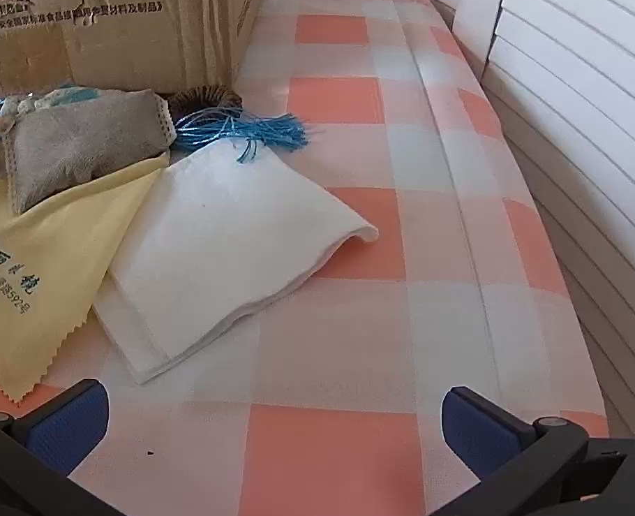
> The grey pouch at (86,144) is how far from the camera in cm? Number only.
22.4
> How far back from the lens is the open cardboard box at (72,39) in cm? Number only.
25.3
> depth from camera for the folded white cloth at (225,248)
[cm] Number only.
19.9
> From where the camera stands, is the spot at pixel (26,217) or the spot at pixel (385,36) closer?
spot at pixel (26,217)
